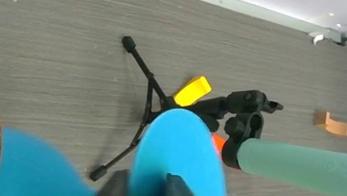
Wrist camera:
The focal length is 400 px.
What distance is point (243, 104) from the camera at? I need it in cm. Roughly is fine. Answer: Around 38 cm.
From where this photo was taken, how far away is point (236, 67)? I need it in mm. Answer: Around 664 mm.
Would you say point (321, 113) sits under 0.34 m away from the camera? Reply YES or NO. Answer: NO.
